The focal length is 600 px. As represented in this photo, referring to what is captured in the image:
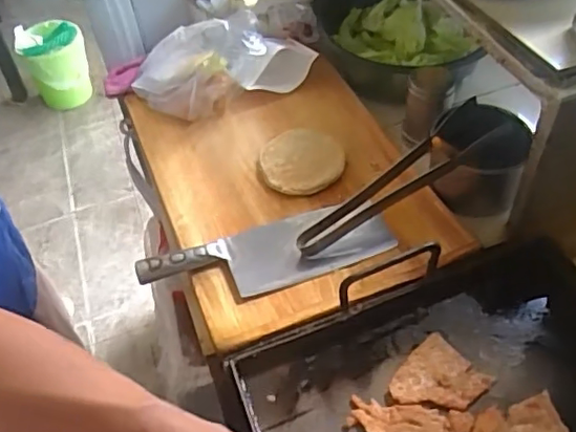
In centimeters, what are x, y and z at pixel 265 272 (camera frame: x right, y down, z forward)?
(-2.7, 6.3, 72.1)

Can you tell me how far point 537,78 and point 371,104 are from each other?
1.144ft

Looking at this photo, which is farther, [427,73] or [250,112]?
[250,112]

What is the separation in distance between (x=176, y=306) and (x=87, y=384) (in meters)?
0.662

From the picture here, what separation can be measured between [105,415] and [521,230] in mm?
583

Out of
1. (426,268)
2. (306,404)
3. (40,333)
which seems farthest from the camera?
(426,268)

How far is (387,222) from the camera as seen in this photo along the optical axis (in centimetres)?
75.9

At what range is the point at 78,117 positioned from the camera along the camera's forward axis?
7.543 feet

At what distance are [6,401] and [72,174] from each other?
5.803 ft

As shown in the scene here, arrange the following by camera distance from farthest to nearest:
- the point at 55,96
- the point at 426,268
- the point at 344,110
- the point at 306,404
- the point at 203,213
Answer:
1. the point at 55,96
2. the point at 344,110
3. the point at 203,213
4. the point at 426,268
5. the point at 306,404

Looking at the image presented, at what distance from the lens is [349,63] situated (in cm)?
89.5

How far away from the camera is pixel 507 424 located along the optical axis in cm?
62.5

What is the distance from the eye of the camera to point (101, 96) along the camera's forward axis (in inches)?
92.55

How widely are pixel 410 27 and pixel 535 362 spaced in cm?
55.7

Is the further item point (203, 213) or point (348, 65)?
point (348, 65)

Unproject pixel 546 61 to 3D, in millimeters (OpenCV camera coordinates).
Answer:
(267, -161, 618)

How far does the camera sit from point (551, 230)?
775 millimetres

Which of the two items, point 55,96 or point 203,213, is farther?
point 55,96

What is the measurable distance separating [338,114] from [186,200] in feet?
0.873

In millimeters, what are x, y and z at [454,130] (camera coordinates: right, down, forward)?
(206, -108, 746)

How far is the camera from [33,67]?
7.292 feet

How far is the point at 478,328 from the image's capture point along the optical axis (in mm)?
701

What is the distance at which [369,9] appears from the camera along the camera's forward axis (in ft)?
3.295
